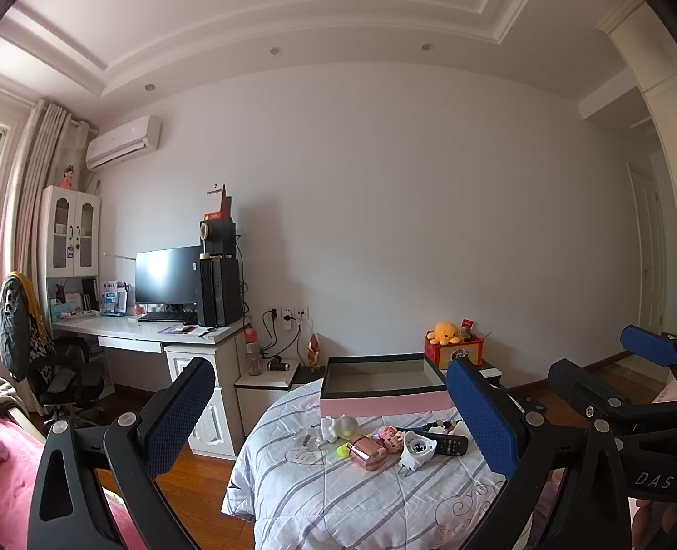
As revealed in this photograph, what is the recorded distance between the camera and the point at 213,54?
1362 mm

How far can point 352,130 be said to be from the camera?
1.694 m

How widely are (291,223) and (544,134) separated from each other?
2.212 m

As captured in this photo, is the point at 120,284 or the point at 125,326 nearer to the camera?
the point at 125,326

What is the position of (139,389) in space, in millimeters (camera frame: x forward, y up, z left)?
(1742, -950, 1644)

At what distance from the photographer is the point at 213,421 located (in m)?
1.174

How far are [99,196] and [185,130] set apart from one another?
1026 millimetres

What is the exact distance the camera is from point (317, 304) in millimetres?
1698

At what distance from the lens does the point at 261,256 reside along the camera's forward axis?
1.701 metres

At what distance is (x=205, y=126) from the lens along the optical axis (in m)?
1.714

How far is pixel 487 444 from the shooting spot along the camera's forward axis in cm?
7.0

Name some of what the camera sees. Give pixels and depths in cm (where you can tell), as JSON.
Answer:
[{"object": "white figurine", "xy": [336, 428], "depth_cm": 43.6}, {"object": "white plug adapter", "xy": [420, 449], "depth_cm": 36.0}, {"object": "striped quilt", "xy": [336, 501], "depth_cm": 28.5}, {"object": "black remote", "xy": [445, 441], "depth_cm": 36.5}, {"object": "open pink box", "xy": [385, 403], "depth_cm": 52.5}, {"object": "office chair", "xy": [62, 378]}]

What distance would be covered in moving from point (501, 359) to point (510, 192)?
3.886ft

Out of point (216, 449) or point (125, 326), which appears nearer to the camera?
point (216, 449)

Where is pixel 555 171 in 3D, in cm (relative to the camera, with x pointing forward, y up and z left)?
(166.3, 84.6, -178.2)

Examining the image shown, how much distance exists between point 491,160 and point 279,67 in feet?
5.646

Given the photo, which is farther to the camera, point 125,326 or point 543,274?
point 543,274

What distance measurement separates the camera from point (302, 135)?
5.575ft
